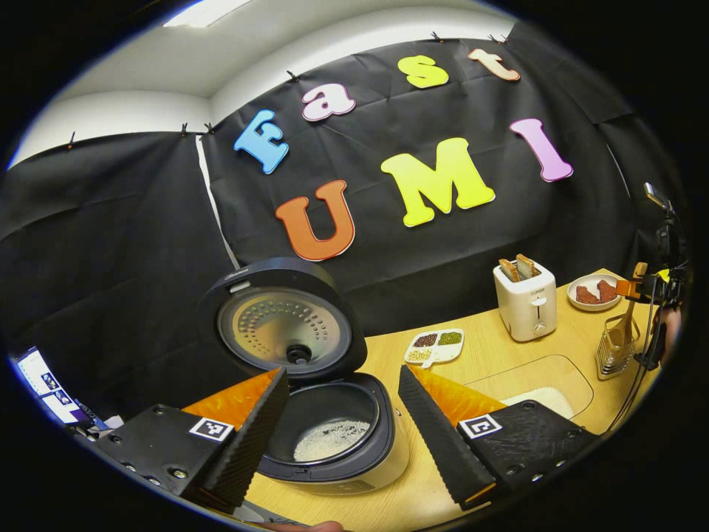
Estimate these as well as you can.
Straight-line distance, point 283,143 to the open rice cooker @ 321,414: 42in.
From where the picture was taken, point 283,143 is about 33in away.
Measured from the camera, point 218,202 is 38in away.
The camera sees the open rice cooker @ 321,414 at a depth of 13in.
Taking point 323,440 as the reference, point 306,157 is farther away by 22in.
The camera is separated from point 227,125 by 35in.
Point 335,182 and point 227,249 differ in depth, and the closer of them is point 335,182.
